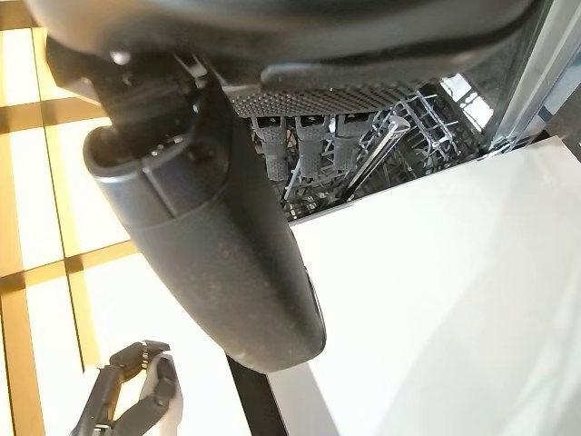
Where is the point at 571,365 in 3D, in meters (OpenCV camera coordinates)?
(0.385, 0.189, 0.368)

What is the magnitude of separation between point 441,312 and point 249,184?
0.388m

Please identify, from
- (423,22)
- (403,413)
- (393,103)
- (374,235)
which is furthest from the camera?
(374,235)

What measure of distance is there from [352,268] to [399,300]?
72 millimetres

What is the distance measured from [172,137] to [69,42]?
0.021m

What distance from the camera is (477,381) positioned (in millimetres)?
326

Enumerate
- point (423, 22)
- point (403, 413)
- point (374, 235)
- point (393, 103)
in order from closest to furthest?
point (423, 22), point (393, 103), point (403, 413), point (374, 235)

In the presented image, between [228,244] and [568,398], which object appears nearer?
[228,244]

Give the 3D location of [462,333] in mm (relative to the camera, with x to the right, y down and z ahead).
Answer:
(222, 137, 354)

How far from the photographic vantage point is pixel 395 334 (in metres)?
0.332

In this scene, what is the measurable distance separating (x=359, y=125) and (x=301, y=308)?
3.47 inches

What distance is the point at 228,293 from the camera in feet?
0.227

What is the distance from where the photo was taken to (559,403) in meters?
0.337

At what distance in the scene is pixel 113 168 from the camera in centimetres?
5.0

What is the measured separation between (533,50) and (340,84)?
0.384m

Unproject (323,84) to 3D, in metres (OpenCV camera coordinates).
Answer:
(0.007, -0.031, 0.060)

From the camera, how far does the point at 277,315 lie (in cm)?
7.8

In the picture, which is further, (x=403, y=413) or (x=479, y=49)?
(x=403, y=413)

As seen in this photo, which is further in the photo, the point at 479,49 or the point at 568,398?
the point at 568,398

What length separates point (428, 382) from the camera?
0.312 meters

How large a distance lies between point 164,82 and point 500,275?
514 millimetres

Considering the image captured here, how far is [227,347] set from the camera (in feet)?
0.280

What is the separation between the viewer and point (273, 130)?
12.8 centimetres
